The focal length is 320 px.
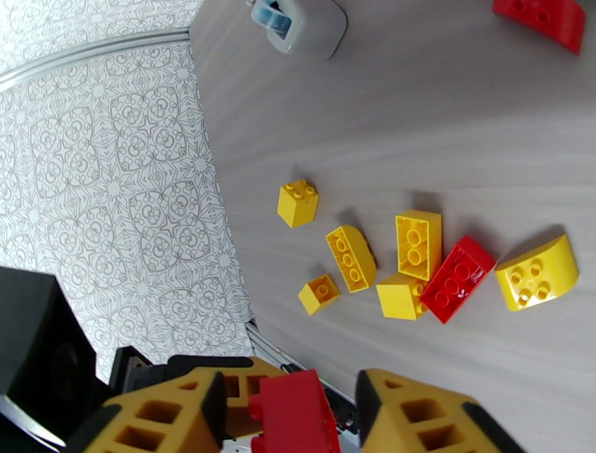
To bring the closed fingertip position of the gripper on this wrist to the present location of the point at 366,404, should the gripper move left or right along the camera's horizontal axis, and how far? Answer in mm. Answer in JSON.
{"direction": "right", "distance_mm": 19}

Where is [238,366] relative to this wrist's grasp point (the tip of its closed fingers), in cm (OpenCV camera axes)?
(-2.7, 1.0, 3.5)

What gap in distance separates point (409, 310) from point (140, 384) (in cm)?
20.1

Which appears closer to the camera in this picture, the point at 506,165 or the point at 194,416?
the point at 194,416

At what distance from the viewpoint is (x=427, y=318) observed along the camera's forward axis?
25.9cm

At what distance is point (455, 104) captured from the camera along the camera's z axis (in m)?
0.180

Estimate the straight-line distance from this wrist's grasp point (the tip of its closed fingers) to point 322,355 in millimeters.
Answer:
398

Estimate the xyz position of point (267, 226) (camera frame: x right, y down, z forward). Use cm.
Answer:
(-4.2, -0.5, 47.9)

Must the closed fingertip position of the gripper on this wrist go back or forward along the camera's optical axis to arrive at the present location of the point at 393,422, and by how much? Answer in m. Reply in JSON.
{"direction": "back", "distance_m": 0.030}

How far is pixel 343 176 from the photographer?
0.303 m

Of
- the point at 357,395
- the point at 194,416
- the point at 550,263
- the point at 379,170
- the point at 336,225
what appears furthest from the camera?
the point at 336,225

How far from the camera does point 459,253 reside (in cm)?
19.5

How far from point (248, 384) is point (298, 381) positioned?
36 mm

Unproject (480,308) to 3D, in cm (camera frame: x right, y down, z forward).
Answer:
(14.4, 6.1, 20.6)

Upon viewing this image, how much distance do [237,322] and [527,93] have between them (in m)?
0.745

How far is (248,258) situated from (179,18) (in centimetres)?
55.3

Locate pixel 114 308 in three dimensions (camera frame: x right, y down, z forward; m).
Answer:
(-0.398, 0.174, 0.587)

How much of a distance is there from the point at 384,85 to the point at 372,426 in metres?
0.233

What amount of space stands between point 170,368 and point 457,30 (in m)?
0.254

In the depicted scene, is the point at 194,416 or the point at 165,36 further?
the point at 165,36

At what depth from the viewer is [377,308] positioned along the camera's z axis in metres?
0.317

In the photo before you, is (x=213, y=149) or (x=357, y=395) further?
(x=213, y=149)

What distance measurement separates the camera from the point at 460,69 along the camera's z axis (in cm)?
16.6

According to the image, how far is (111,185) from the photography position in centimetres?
57.3

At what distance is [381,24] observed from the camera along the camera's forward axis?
0.202 m

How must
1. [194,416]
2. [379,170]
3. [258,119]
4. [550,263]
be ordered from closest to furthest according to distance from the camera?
1. [194,416]
2. [550,263]
3. [379,170]
4. [258,119]

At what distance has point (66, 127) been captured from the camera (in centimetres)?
49.9
